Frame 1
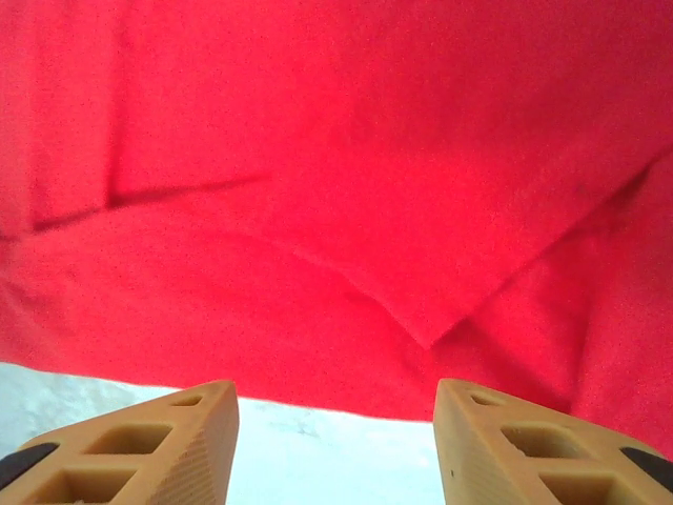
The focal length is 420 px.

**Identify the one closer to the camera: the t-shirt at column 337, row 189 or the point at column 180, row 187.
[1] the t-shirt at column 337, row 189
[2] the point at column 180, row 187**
[1]

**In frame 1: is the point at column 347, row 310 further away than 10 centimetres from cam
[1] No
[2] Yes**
[2]

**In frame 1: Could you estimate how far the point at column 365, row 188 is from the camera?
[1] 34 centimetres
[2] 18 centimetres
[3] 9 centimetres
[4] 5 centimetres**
[2]

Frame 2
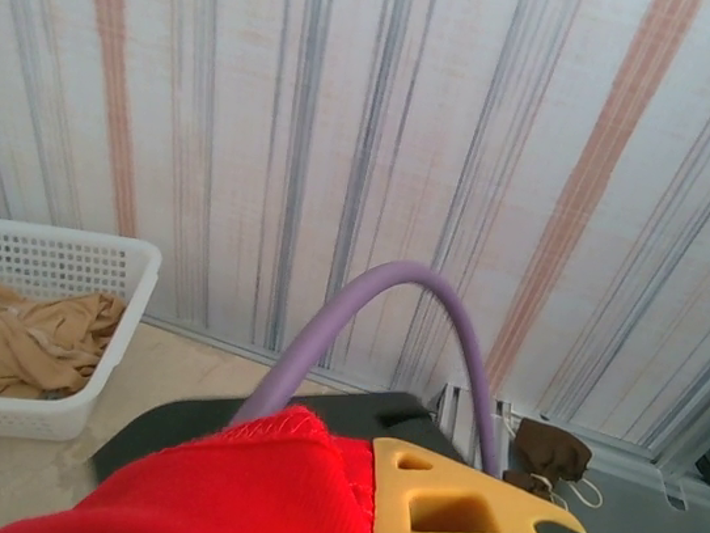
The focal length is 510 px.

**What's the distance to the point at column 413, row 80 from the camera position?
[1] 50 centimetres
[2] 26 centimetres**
[1]

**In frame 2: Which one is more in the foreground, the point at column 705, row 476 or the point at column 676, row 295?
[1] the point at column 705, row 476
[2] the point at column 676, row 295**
[2]

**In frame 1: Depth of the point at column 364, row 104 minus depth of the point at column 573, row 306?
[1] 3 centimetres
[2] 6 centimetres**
[1]

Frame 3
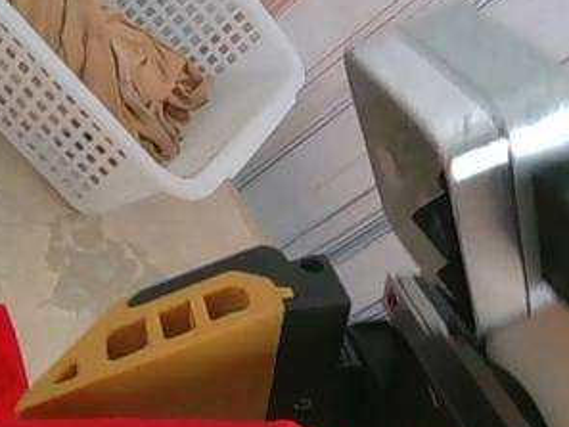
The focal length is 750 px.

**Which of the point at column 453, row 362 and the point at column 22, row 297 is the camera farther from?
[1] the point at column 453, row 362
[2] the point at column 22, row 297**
[2]

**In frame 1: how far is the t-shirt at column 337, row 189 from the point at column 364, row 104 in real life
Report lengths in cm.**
4 centimetres

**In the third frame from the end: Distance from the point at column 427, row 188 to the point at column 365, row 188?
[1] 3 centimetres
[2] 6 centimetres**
[1]

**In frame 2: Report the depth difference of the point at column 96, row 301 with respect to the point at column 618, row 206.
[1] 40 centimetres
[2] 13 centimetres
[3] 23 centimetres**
[2]

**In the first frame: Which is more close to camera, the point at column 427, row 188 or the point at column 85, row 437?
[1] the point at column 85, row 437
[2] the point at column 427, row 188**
[1]

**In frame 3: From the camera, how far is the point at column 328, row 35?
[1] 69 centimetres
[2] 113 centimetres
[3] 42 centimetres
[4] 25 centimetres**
[1]

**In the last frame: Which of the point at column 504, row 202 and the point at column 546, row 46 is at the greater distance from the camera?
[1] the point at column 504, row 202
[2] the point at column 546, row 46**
[2]

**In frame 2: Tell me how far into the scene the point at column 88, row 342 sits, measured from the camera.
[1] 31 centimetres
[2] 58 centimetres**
[2]

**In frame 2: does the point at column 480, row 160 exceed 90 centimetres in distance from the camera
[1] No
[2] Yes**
[1]

